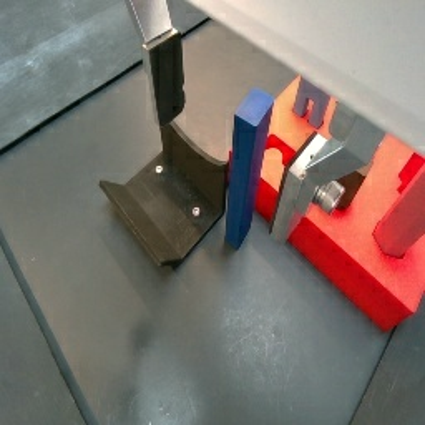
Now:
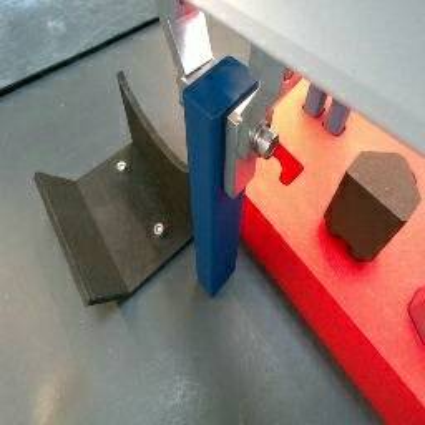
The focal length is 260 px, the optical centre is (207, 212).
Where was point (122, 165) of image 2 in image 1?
[159, 168]
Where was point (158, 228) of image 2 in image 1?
[195, 211]
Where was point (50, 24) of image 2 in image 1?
[80, 62]
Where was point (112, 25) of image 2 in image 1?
[128, 57]
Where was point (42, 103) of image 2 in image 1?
[81, 128]
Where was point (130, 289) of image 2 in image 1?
[182, 256]
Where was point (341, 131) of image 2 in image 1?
[320, 125]
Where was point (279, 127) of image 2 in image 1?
[277, 126]
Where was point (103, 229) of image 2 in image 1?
[153, 217]
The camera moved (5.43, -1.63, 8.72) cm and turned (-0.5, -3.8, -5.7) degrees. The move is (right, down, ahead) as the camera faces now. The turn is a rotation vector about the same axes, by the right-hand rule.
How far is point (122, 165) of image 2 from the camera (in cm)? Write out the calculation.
In image 1: (159, 168)
Lens distortion: small, but non-square pixels can throw off triangulation
Depth ~ 27.9 cm
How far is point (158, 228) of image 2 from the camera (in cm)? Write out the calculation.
In image 1: (195, 211)
Lens distortion: small
Corrected for the turn = (195, 211) rotated by (0.5, 3.8, 5.7) degrees = (212, 208)
Shift in x = 212 - 158 = 54 px
Pixels from centre = 212 - 207 = 5 px
Depth = (focal length * move right - pixels from centre * move ahead) / shift = (260 * 5.43 - 5 * 8.72) / 54 = (1411.8 - 43.6) / 54 = 1368.2 / 54 = 25.3 cm
